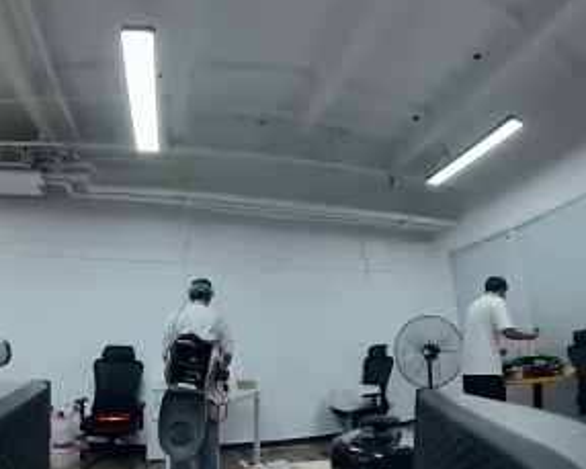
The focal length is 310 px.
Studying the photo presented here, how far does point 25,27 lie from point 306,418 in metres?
5.158

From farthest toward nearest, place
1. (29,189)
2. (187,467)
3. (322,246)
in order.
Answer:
(322,246)
(29,189)
(187,467)

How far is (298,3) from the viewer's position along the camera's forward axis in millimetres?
2470

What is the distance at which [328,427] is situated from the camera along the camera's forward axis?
3619 millimetres

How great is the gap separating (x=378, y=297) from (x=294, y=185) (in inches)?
80.70

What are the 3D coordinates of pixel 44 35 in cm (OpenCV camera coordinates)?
(-220.1, -192.8, 200.6)

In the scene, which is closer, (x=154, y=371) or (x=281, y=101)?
(x=154, y=371)

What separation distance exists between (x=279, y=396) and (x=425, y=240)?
136.28 inches

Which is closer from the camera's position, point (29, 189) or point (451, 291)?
point (29, 189)

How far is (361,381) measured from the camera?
13.046 feet

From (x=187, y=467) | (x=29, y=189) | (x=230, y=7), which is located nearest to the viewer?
(x=187, y=467)

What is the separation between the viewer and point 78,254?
315.7 cm

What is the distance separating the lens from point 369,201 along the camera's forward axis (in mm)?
4972

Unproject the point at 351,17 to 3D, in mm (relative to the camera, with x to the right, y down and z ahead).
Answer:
(623, -2031, 2644)

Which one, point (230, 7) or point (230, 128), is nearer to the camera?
point (230, 7)

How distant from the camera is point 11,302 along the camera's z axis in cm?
263.9

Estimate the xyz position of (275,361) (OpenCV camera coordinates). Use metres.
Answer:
(-0.177, 1.564, 3.647)

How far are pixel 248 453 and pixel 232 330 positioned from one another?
145.8 cm

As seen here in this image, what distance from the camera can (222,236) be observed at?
3.942 meters

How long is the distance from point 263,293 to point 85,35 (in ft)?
11.395

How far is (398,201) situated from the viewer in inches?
202.94

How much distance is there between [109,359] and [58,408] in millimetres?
754

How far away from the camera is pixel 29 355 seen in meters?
2.545
